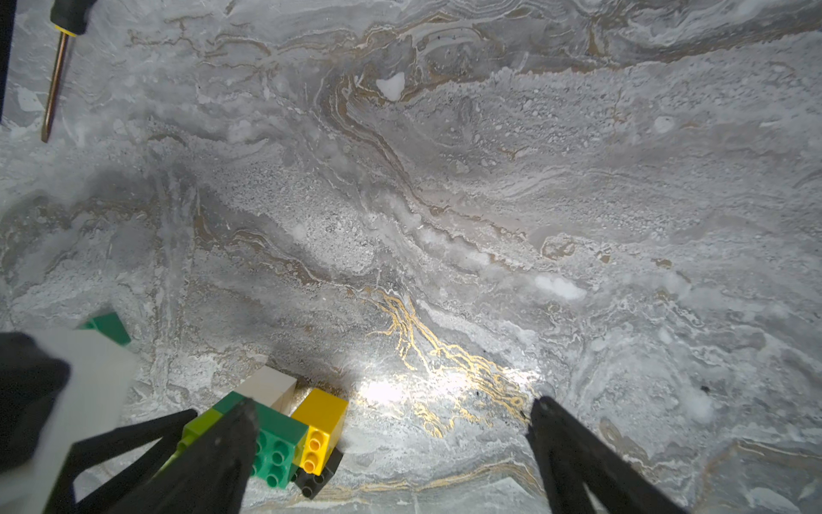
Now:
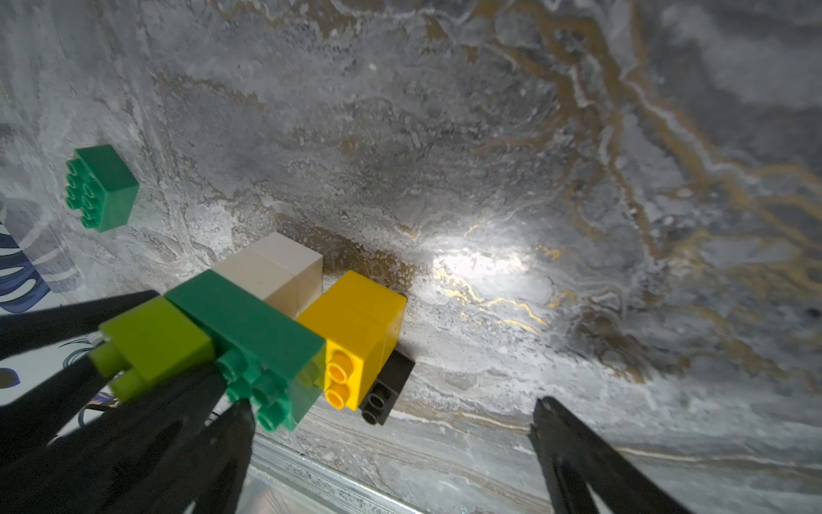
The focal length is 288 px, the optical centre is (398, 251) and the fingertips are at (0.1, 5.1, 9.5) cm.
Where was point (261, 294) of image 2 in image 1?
[268, 403]
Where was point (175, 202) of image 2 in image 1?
[165, 354]
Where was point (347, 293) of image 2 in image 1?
[316, 400]
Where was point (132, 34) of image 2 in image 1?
[181, 260]
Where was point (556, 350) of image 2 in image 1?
[408, 426]
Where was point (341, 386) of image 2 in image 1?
[314, 455]
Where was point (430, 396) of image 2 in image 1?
[347, 479]
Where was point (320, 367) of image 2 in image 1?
[300, 448]
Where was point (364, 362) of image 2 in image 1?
[329, 437]
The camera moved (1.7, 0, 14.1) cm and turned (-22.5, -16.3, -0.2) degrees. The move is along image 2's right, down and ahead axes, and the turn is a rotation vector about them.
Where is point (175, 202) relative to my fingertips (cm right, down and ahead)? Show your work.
Match in image 1: (165, 354)
Lens distortion: small
With the camera's turn undone = (165, 354) rotated by (22.5, 16.3, 0.2) degrees = (286, 229)
Shift in x = 286 - 175 = 111 px
Pixels from centre = 286 - 398 = -112 px
Depth = (focal length * move right - pixels from centre * move ahead) / shift = (288 * 1.7 - (-112) * 14.1) / 111 = (489.6 - (-1579.2)) / 111 = 2068.8 / 111 = 18.6 cm
Right of the camera ≈ -14.4 cm
Down from the camera ≈ -2.9 cm
Offset = (right, down, depth) - fingertips = (-14.4, -2.9, 18.6) - (0.1, 5.1, 9.5) = (-14.5, -8.0, 9.1) cm
Between the fingers? no
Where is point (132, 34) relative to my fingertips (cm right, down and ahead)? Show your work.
Match in image 1: (181, 260)
Lens distortion: small
With the camera's turn undone = (181, 260) rotated by (22.5, 16.3, 0.2) degrees = (281, 149)
Shift in x = 281 - 132 = 149 px
Pixels from centre = 281 - 398 = -117 px
Depth = (focal length * move right - pixels from centre * move ahead) / shift = (288 * 1.7 - (-117) * 14.1) / 149 = (489.6 - (-1649.7)) / 149 = 2139.3 / 149 = 14.4 cm
Right of the camera ≈ -13.4 cm
Down from the camera ≈ -10.1 cm
Offset = (right, down, depth) - fingertips = (-13.4, -10.1, 14.4) - (0.1, 5.1, 9.5) = (-13.5, -15.2, 4.9) cm
Between the fingers? no
